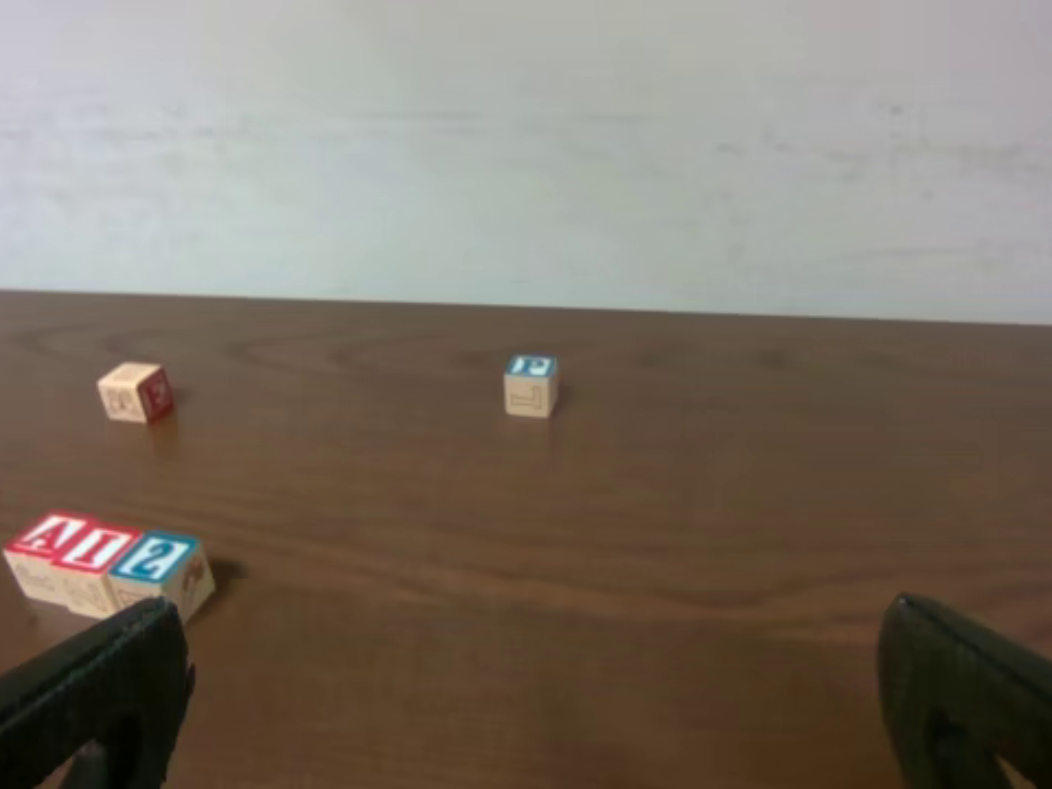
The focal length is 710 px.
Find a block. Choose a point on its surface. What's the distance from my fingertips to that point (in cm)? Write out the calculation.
Where the fingertips would meet: at (519, 653), depth ≈ 9.5 cm
Block: at (136, 393), depth ≈ 46.6 cm
Forward = object depth - fingertip depth = 46.6 - 9.5 = 37.1 cm
Right of the fingertips ≈ -25.3 cm
Down from the fingertips ≈ -3.4 cm
Straight-line distance = √(forward² + right² + down²) = √(37.1² + (-25.3)² + (-3.4)²) = 45.0 cm
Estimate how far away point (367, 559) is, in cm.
35.8
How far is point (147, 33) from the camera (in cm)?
61.2
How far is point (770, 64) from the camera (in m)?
0.536
